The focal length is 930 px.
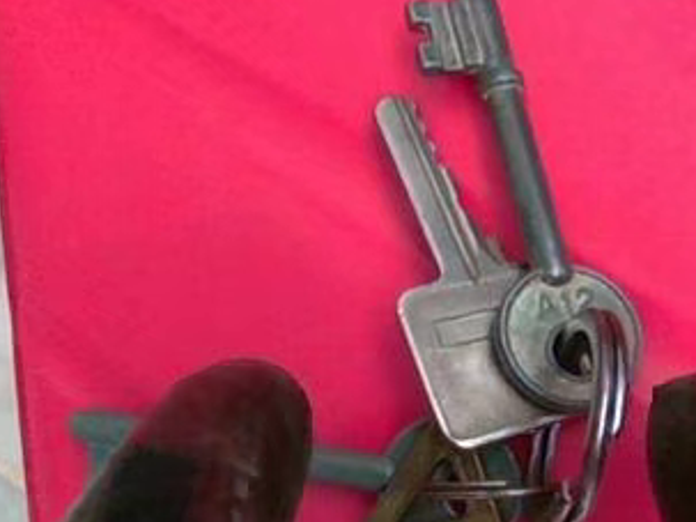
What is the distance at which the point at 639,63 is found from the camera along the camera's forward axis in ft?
0.410

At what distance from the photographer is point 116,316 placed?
134 millimetres

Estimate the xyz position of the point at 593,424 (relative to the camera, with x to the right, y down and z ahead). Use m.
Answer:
(0.028, 0.018, 0.101)

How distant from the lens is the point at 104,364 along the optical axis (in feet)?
0.436

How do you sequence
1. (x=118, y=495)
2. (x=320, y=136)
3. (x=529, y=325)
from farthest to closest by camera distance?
(x=320, y=136) → (x=529, y=325) → (x=118, y=495)

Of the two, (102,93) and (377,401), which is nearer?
(377,401)

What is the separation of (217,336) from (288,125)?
0.032 metres

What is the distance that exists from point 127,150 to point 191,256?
20 millimetres

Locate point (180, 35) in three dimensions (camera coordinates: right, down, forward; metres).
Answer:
(-0.024, -0.033, 0.144)

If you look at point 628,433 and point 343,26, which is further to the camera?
point 343,26

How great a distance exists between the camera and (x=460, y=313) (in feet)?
0.362

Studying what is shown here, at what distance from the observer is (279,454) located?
0.276ft

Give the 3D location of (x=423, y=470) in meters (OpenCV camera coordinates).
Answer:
(0.009, 0.025, 0.109)

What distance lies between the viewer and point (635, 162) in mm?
121

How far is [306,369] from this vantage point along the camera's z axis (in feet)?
0.411

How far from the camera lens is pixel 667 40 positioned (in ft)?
0.411

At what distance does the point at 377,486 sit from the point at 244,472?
0.042 metres

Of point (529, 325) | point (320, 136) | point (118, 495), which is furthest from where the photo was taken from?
point (320, 136)

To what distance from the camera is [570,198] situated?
121mm

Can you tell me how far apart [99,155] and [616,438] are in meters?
0.085

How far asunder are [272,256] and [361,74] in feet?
0.095

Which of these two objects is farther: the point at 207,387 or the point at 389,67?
the point at 389,67

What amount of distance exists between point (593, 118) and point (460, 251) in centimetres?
2.7
